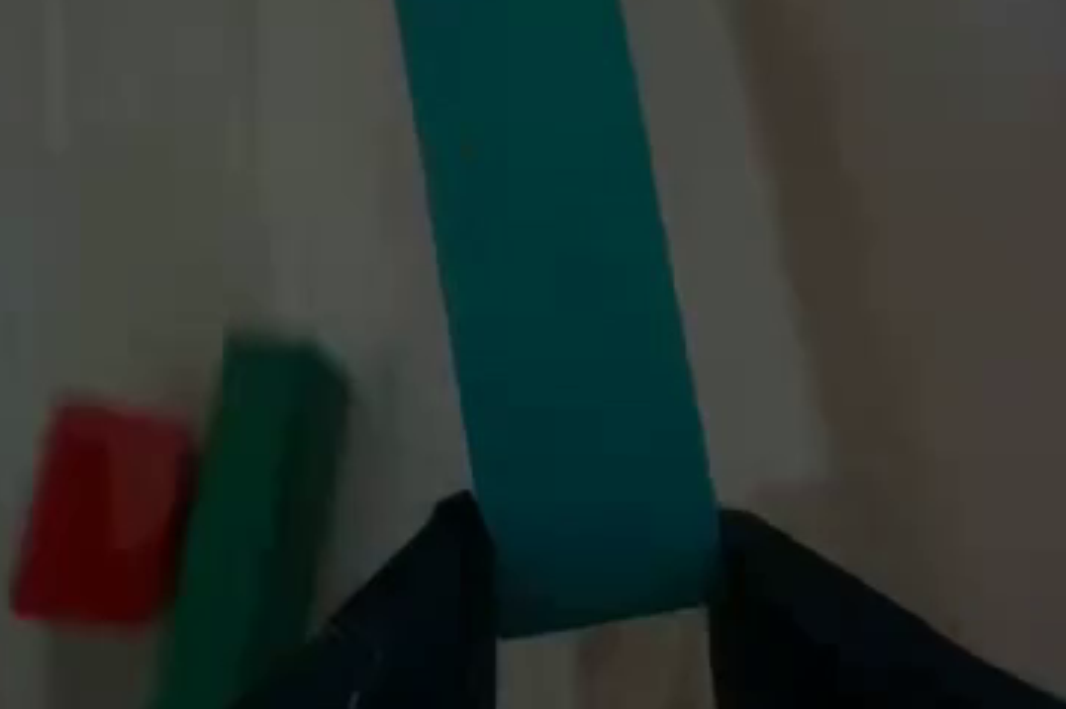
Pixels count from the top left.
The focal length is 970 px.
Imagine a barrier running down the left edge of the frame. Which would be nearer to it sideways, the long teal block at (553, 283) or the red block at (102, 517)?

The red block.

Reading the picture like a line of English text, which of the long teal block at (553, 283) or the red block at (102, 517) would you reach last?

The long teal block.

Before grasping, the arm should get the green bar into the image centre. Should the camera yaw left or right?

Left.

Tapping the green bar on its right edge sends it which way, away from the centre or toward the centre of the image?

Away from the centre.

